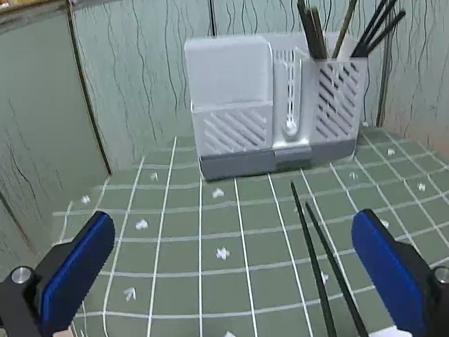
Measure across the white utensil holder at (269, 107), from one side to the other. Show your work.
Real size ≈ 19.4 cm
Edge pixels: (273, 34), (287, 168)
Size in the image = √((287 − 273)² + (168 − 34)²) = 135 px
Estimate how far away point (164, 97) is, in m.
0.822
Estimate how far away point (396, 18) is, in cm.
29.4
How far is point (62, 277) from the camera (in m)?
0.068
